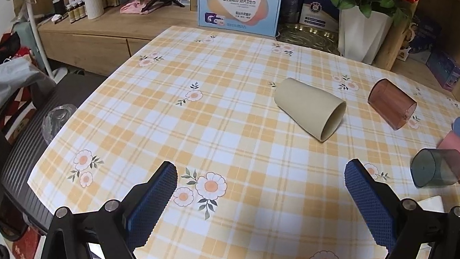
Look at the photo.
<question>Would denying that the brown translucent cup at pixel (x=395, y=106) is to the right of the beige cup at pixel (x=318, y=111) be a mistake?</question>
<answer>Yes</answer>
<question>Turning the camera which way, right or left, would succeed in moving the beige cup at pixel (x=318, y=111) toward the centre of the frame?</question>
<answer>Right</answer>
